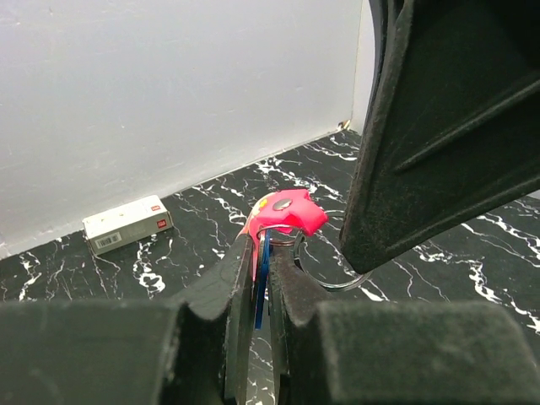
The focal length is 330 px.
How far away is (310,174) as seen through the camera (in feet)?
2.010

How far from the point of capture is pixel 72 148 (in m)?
0.494

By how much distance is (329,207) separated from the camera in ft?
1.699

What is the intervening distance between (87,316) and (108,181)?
565mm

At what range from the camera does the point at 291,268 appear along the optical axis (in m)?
0.106

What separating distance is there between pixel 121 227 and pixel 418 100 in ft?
1.441

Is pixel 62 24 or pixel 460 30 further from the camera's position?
pixel 62 24

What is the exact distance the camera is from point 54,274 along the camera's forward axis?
1.414ft

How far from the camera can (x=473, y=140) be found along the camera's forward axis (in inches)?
3.72

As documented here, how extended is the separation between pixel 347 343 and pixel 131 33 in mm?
556

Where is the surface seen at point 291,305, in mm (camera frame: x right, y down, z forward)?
(6, 23, 77)

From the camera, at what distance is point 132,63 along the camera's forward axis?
495 mm

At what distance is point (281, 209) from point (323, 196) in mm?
434

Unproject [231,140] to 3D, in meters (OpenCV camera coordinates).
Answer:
(-0.063, -0.126, 0.650)

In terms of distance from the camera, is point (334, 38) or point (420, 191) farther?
point (334, 38)

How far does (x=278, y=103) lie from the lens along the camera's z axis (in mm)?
682

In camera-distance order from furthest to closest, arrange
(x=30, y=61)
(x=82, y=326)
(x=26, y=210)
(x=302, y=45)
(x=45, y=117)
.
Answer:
(x=302, y=45) → (x=26, y=210) → (x=45, y=117) → (x=30, y=61) → (x=82, y=326)

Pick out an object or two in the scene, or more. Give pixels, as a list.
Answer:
- pink-red keyring fob (288, 211)
- blue key (262, 272)
